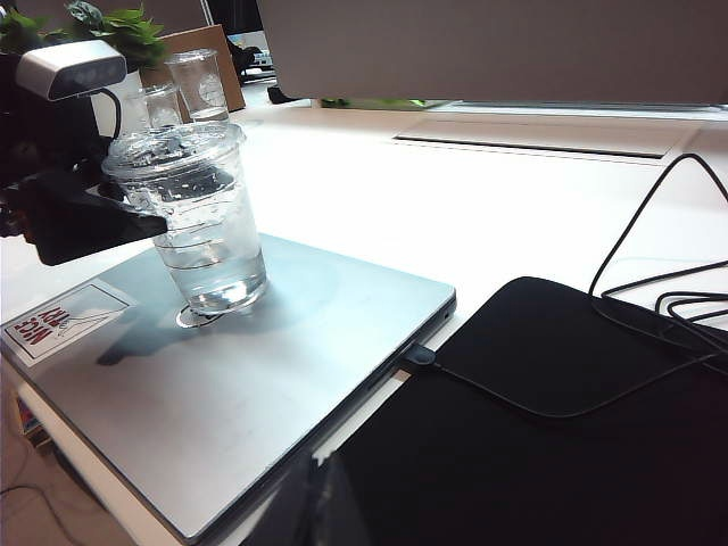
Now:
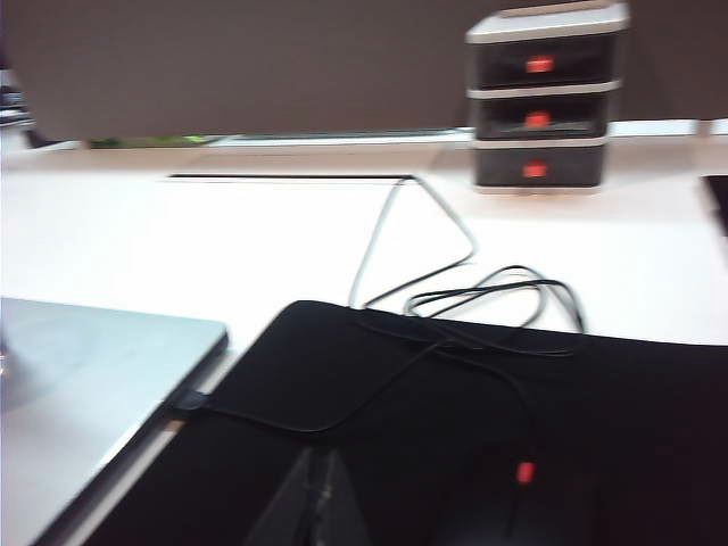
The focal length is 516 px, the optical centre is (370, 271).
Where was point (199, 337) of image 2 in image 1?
[429, 296]
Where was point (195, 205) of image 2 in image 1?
[419, 167]
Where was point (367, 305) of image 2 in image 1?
[609, 293]
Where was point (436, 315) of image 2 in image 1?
[698, 320]
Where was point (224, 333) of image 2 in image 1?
[453, 296]
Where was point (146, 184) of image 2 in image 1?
[373, 144]
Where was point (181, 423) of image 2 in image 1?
[408, 375]
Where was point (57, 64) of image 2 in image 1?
[308, 25]
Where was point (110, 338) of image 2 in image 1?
[348, 282]
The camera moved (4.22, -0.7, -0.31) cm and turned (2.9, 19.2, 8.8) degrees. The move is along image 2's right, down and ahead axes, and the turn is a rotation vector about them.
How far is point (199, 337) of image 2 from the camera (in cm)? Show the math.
Match in image 1: (429, 296)
Lens distortion: small
With the camera's turn undone = (429, 296) rotated by (-2.9, -19.2, -8.8) degrees = (260, 327)
Shift in x = 260 - 199 = 61 px
Pixels from centre = 260 - 370 = -110 px
Depth = (focal length × move right - pixels from centre × move ahead) / shift = (516 × 4.22 - (-110) × (-0.31)) / 61 = (2177.52 - 34.1) / 61 = 2143.42 / 61 = 35.1 cm
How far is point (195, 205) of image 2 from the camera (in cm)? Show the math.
Match in image 1: (419, 167)
Lens distortion: small
With the camera's turn undone = (419, 167) rotated by (-2.9, -19.2, -8.8) degrees = (229, 199)
Shift in x = 229 - 195 = 34 px
Pixels from centre = 229 - 370 = -141 px
Depth = (focal length × move right - pixels from centre × move ahead) / shift = (516 × 4.22 - (-141) × (-0.31)) / 34 = (2177.52 - 43.71) / 34 = 2133.81 / 34 = 62.8 cm
